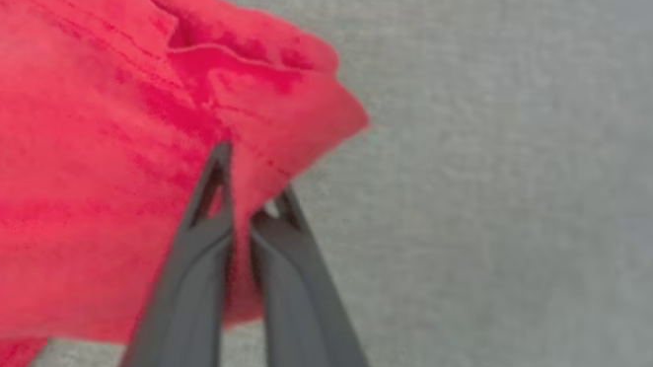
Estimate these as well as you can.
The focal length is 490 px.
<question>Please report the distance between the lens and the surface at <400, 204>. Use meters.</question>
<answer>0.198 meters</answer>
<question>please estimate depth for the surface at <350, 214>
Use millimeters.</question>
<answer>194 millimeters</answer>
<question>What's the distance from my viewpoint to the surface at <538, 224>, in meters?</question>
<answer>0.210 meters</answer>
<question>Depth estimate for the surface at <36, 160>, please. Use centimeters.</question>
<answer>17.0 centimeters</answer>
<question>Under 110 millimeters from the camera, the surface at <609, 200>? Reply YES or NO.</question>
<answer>NO</answer>
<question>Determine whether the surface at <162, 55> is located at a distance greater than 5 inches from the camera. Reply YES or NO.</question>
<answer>YES</answer>
